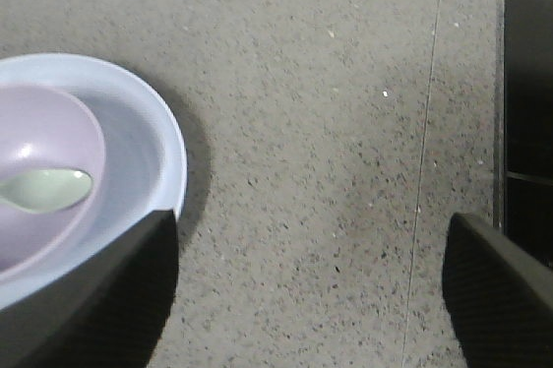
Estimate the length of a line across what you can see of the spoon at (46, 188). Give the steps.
Actual span ≈ 3.0 cm
Opposite edges: (46, 169), (46, 213)
Span in the image = 213 − 169 = 44 px
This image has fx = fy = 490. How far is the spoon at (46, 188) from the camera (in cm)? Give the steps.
Distance = focal length × actual span / span in the image = 490 × 3.0 / 44 = 33.4 cm
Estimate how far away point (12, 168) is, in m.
0.344
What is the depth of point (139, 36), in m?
0.431
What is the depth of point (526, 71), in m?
0.419
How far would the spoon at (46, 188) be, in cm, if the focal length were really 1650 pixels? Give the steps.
Distance = focal length × actual span / span in the image = 1650 × 3.0 / 44 = 112.5 cm
